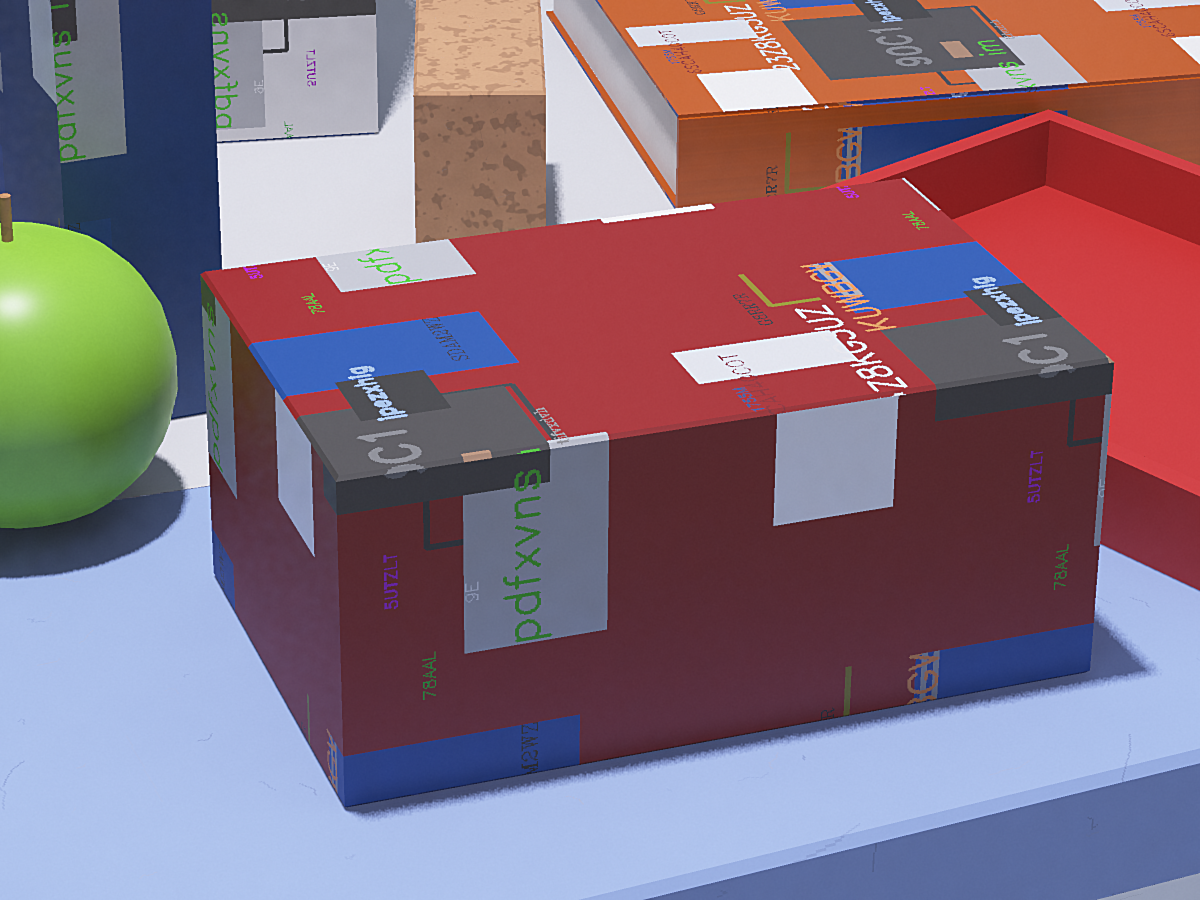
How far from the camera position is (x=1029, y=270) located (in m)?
0.916

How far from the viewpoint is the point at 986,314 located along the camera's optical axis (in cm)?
72.8

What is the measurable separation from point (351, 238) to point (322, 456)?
274 mm

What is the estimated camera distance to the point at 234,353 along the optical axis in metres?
0.725

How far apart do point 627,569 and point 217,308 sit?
4.15 inches

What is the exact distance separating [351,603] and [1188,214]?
0.335 m

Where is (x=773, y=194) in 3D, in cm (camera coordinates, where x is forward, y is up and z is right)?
(95.9, 6.7, 4.6)

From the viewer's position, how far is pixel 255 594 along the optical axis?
73.9cm

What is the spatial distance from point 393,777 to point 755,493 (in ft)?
0.287

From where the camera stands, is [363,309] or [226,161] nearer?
[363,309]

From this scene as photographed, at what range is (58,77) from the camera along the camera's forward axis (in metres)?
0.795

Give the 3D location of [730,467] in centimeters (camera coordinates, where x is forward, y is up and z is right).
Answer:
(69.0, -0.3, 2.5)

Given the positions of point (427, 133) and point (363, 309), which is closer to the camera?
point (363, 309)

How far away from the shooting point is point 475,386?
0.696m

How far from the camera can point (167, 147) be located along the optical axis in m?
0.813

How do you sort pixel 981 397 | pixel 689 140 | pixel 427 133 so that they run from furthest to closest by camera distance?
pixel 689 140 → pixel 427 133 → pixel 981 397

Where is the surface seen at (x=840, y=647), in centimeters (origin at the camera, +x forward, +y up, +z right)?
(71.7, -3.9, 4.7)

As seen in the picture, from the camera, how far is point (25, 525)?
0.780 metres

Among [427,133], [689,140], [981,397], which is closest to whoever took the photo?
[981,397]

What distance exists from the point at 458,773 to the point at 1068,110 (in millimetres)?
345

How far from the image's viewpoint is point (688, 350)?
0.712m

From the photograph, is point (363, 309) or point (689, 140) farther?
point (689, 140)

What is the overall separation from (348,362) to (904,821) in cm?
13.8
